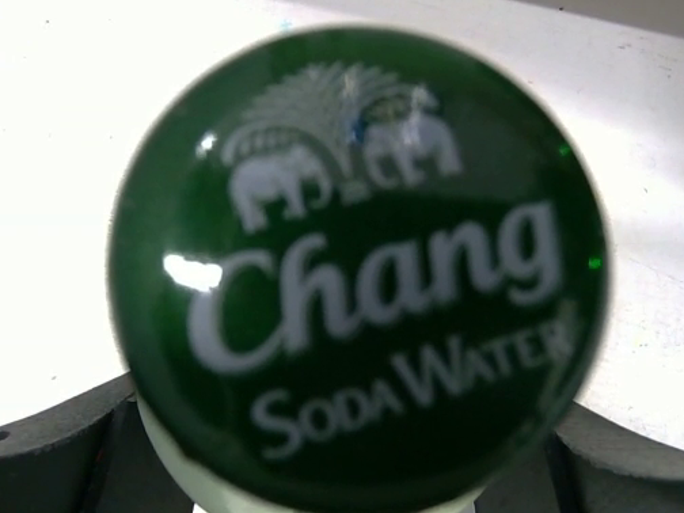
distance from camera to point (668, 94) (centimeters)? Around 22 cm.
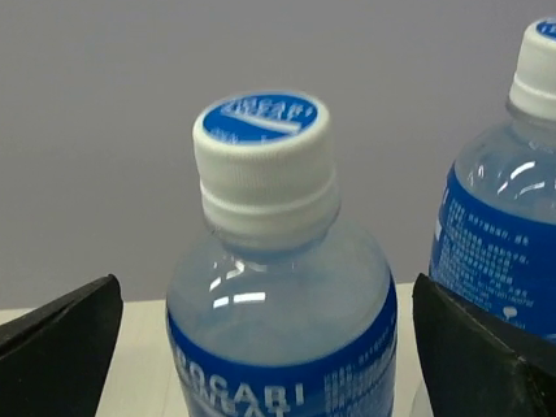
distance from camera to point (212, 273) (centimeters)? Around 12 cm.
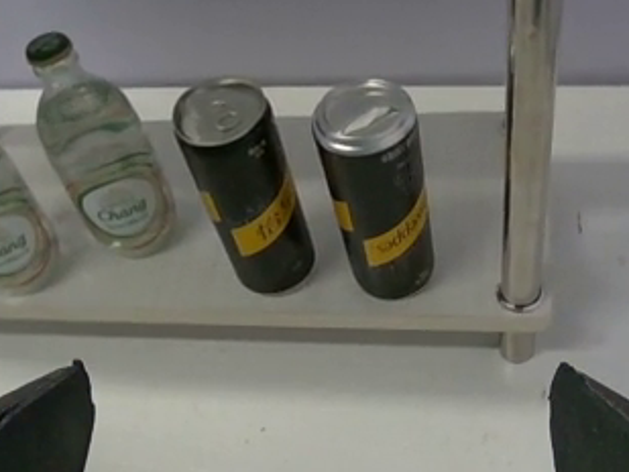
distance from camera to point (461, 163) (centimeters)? Around 60 cm.
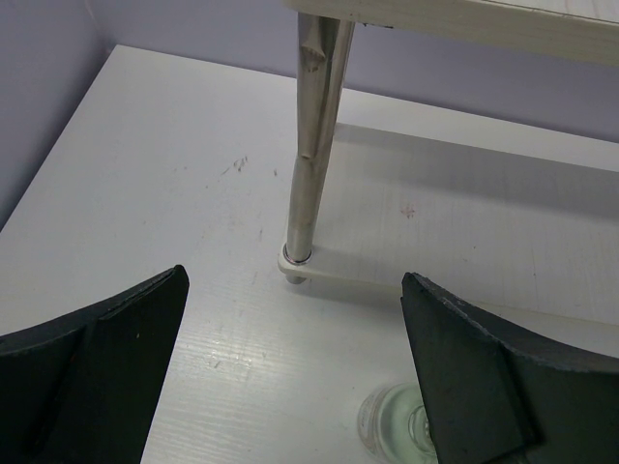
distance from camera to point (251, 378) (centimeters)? Around 39 cm.
